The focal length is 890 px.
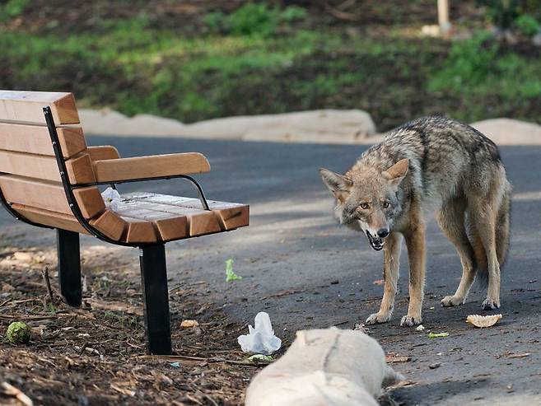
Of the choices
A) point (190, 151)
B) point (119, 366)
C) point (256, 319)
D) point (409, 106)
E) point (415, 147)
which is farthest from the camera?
point (409, 106)

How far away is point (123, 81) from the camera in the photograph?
2139 centimetres

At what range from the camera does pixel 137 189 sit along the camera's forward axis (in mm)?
12007

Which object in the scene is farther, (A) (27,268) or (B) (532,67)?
(B) (532,67)

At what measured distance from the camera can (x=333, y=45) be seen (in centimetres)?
2272

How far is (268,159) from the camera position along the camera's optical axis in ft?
45.8

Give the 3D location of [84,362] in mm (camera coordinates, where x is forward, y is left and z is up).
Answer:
(4644, 968, -831)

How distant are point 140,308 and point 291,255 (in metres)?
1.98

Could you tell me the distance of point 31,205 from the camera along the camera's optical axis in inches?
232

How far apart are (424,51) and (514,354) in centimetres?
1733

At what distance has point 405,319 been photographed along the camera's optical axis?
616 centimetres

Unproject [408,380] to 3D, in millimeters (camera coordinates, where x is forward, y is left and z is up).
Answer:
(4739, -734, -939)

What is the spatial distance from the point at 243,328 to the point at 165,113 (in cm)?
1364

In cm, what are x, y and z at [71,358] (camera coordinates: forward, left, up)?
(468, 104, -82)

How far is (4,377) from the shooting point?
3.93m

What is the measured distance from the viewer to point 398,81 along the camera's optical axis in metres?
19.8

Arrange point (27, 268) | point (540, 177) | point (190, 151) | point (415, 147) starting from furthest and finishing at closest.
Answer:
point (190, 151), point (540, 177), point (27, 268), point (415, 147)

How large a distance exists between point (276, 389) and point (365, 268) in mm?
3900

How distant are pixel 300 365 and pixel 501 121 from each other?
38.2ft

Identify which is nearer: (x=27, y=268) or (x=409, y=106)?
(x=27, y=268)

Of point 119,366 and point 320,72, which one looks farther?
point 320,72

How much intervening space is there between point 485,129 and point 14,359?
37.9 feet

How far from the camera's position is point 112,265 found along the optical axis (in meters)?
8.34
